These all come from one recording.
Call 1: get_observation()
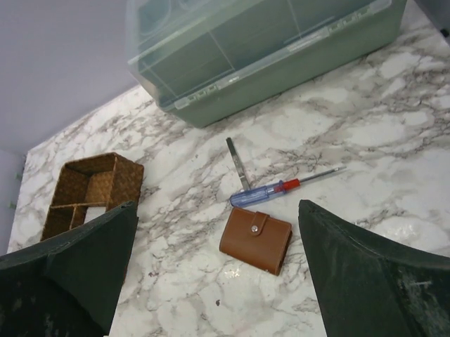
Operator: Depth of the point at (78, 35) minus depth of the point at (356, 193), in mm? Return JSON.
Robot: {"answer_mm": 211}
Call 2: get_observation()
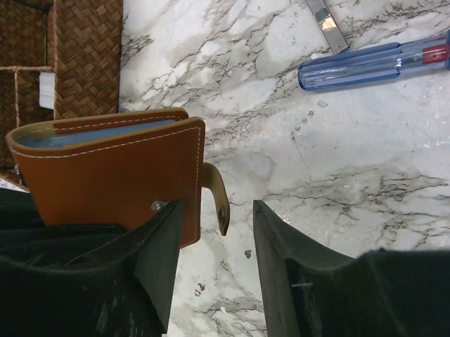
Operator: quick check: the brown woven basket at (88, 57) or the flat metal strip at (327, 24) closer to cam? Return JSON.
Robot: {"answer": "flat metal strip"}
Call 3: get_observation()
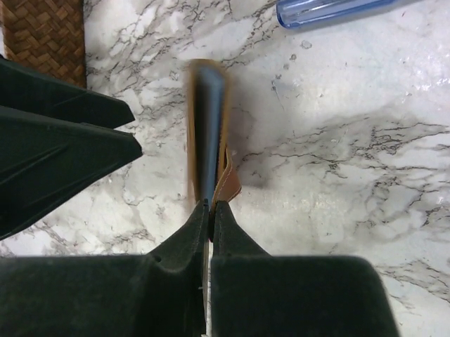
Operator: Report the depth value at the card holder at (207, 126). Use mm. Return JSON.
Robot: {"answer_mm": 176}
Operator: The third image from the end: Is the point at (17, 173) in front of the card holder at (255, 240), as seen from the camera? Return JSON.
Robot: {"answer": false}
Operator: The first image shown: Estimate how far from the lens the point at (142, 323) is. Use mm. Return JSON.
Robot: {"answer_mm": 490}
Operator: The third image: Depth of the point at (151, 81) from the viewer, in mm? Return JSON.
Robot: {"answer_mm": 269}
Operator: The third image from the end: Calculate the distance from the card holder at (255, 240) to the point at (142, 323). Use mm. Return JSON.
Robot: {"answer_mm": 264}
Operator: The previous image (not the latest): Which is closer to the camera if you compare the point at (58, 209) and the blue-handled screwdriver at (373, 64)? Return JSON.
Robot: {"answer": "point at (58, 209)"}
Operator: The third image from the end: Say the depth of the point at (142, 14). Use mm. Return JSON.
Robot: {"answer_mm": 452}
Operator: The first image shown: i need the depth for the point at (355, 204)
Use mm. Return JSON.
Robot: {"answer_mm": 398}
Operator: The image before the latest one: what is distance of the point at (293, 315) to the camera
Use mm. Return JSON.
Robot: {"answer_mm": 62}
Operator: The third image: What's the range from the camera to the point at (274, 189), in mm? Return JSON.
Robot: {"answer_mm": 221}
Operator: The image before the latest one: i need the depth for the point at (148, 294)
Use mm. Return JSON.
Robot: {"answer_mm": 89}
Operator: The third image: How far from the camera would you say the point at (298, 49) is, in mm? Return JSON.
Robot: {"answer_mm": 190}
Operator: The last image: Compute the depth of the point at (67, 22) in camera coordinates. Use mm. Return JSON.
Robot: {"answer_mm": 290}
